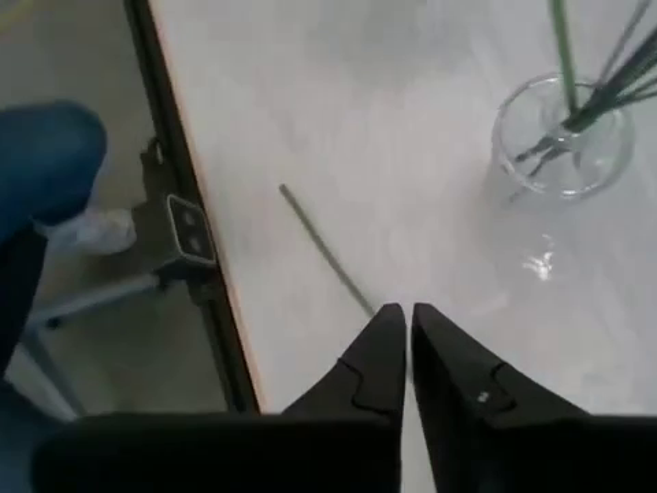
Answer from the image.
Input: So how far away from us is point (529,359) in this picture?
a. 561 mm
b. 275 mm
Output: b. 275 mm
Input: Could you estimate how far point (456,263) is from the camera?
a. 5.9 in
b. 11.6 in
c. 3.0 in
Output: b. 11.6 in
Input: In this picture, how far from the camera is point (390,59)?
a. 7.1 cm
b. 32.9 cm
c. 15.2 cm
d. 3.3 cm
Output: b. 32.9 cm
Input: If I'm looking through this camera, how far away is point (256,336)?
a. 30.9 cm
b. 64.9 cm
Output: a. 30.9 cm
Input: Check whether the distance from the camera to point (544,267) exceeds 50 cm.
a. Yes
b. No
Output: b. No
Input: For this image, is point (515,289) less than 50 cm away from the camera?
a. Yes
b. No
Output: a. Yes
